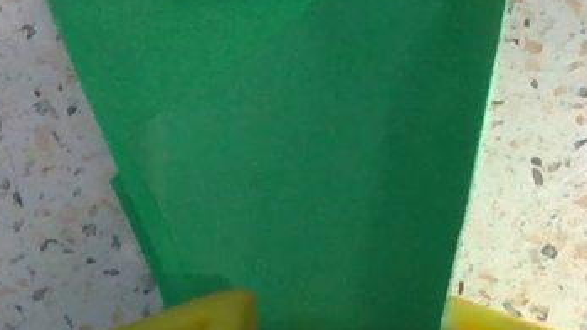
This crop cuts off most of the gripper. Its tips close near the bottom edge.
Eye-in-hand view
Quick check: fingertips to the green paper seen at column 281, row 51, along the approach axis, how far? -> ~3.8 centimetres
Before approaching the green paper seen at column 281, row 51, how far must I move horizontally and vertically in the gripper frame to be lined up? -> left 1.0 centimetres, up 2.6 centimetres
